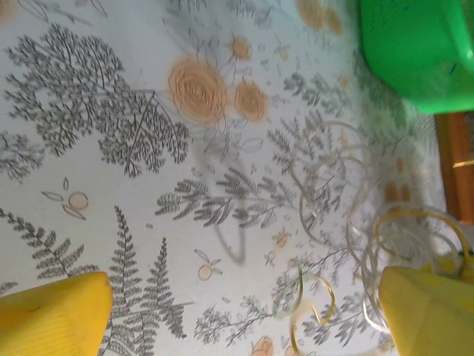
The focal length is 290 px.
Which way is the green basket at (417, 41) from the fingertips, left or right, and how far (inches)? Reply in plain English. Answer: In the left-right direction, the green basket at (417, 41) is displaced from the claw by 6.7 inches right.
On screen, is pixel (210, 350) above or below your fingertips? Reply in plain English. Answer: In the image, pixel (210, 350) is below the fingertips.
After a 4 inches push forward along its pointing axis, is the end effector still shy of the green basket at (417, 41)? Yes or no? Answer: Yes
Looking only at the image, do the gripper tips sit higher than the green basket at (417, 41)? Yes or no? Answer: No.
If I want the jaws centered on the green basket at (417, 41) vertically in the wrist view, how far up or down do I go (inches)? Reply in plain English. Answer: For the arm to point straight at the green basket at (417, 41), its up/down shift in the gripper's own frame is 2.8 inches up.
